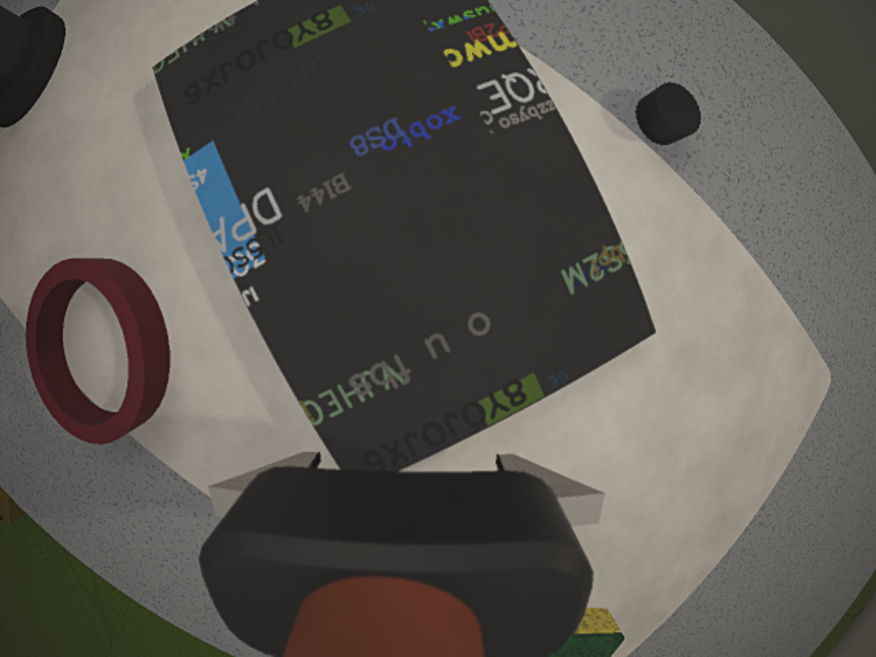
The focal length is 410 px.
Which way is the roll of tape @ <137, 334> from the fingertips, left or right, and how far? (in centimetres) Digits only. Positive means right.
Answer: -12.3
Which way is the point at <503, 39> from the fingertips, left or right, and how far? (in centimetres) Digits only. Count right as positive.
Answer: +4.1
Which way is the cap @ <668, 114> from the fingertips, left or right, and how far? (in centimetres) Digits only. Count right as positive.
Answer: +12.5
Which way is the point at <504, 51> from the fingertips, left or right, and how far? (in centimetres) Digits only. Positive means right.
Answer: +4.2
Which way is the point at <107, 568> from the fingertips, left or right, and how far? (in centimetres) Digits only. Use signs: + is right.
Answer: -22.7
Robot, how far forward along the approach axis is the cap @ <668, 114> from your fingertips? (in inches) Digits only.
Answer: 0.5
